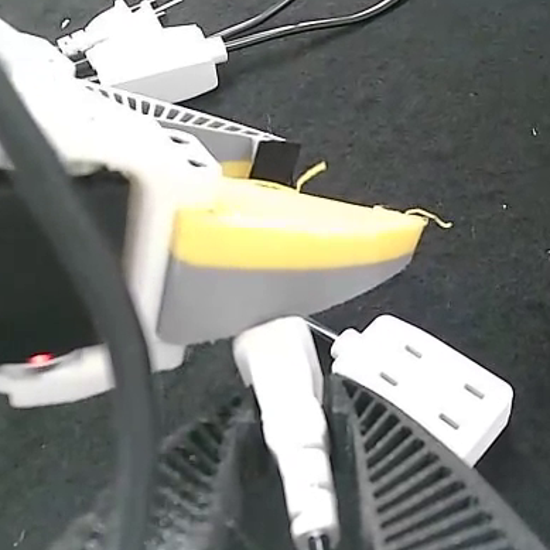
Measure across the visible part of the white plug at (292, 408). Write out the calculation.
Real span ≈ 4.1 cm
Opposite edges: (265, 324), (336, 541)
Apparent span = sqrt((336 - 265)^2 + (541 - 324)^2) = 228 px
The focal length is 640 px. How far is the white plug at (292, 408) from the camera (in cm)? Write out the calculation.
Distance = focal length * real span / apparent span = 640 * 4.1 / 228 = 11.5 cm
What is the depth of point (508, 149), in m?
0.259
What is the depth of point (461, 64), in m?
0.294
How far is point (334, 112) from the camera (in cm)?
28.3
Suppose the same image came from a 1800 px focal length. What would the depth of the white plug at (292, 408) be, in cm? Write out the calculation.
Distance = focal length * real span / apparent span = 1800 * 4.1 / 228 = 32.4 cm
